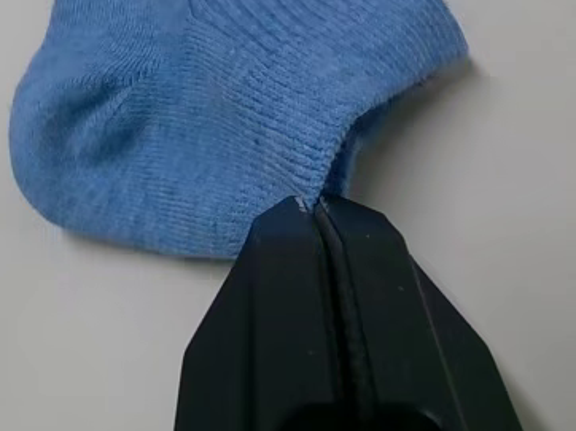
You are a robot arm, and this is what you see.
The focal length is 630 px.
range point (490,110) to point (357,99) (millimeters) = 29
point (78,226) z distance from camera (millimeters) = 122
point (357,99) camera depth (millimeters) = 104
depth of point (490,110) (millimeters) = 116
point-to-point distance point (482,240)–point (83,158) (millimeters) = 76
